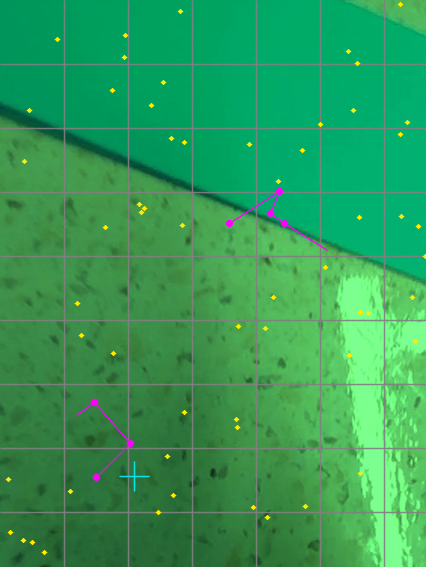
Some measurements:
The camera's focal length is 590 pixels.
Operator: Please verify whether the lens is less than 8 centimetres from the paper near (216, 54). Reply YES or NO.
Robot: NO
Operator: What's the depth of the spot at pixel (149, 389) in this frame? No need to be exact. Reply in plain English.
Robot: 12 centimetres from the camera.
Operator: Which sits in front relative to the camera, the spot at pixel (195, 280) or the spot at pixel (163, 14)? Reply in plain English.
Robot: Closer: the spot at pixel (195, 280)
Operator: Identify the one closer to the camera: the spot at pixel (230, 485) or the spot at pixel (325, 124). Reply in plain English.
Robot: Pretty sure it's the spot at pixel (230, 485).
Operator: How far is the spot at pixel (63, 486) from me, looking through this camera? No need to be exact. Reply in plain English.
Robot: I'd estimate 11 centimetres.
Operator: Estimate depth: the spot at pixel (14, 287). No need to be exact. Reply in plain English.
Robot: That's 13 centimetres.
